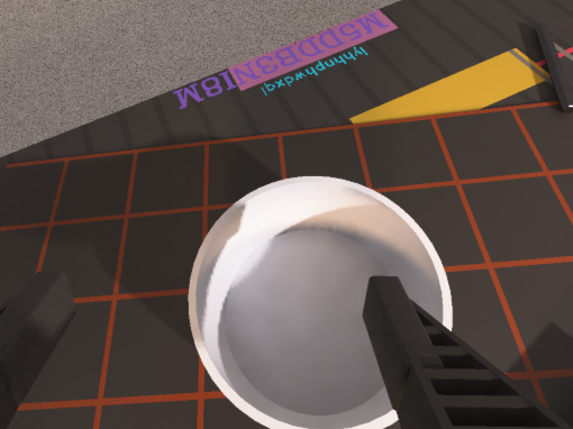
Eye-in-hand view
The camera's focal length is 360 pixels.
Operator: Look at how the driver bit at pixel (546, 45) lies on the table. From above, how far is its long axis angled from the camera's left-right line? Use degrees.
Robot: 83
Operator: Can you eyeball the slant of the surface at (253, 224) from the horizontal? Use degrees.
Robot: 88
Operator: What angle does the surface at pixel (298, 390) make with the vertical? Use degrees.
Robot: 90
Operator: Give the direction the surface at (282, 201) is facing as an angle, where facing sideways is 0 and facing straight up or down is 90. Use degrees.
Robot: 2
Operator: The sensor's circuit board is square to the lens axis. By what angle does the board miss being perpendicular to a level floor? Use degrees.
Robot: 64
